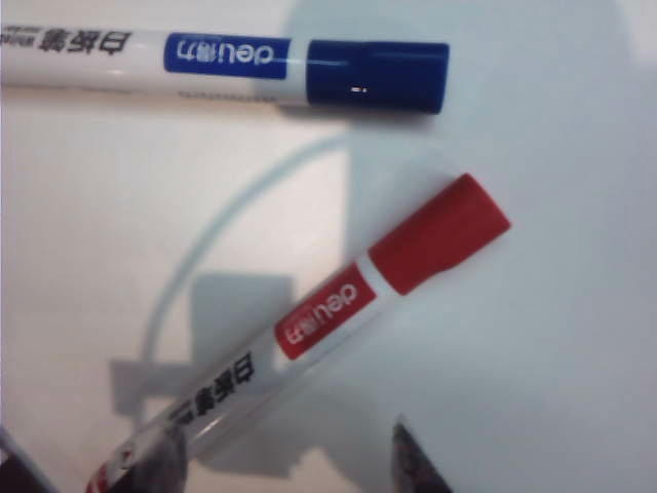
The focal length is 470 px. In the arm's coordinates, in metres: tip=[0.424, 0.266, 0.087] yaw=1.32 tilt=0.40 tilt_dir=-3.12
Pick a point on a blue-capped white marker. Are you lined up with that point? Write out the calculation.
Blue-capped white marker: pixel (283, 71)
Where the gripper would land: (313, 371)
Offset right in the image ≈ -0.006 m
Offset up in the image ≈ 0.074 m
Image right, in the arm's axes = (cos(yaw), sin(yaw)) = (cos(1.32), sin(1.32)) = (0.248, 0.969)
Image up, in the arm's axes = (-sin(yaw), cos(yaw)) = (-0.969, 0.248)
Move = offset right × image right + offset up × image up = -0.006 × (0.248, 0.969) + 0.074 × (-0.969, 0.248) = (-0.073, 0.013) m
New position = tip + move = (0.424, 0.266) + (-0.073, 0.013) = (0.351, 0.279) m
Distance to move = √((-0.073)² + 0.013²) = 0.074 m
Lined up (within 0.02 m)? 0.074 ≥ 0.02, so no
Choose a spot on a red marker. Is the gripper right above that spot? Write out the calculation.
Red marker: pixel (462, 218)
Where the gripper would land: (313, 371)
Offset right in the image ≈ 0.035 m
Offset up in the image ≈ 0.042 m
Image right, in the arm's axes = (cos(yaw), sin(yaw)) = (cos(1.32), sin(1.32)) = (0.248, 0.969)
Image up, in the arm's axes = (-sin(yaw), cos(yaw)) = (-0.969, 0.248)
Move = offset right × image right + offset up × image up = 0.035 × (0.248, 0.969) + 0.042 × (-0.969, 0.248) = (-0.032, 0.044) m
New position = tip + move = (0.424, 0.266) + (-0.032, 0.044) = (0.392, 0.310) m
Distance to move = √((-0.032)² + 0.044²) = 0.054 m
Lined up (within 0.02 m)? 0.054 ≥ 0.02, so no
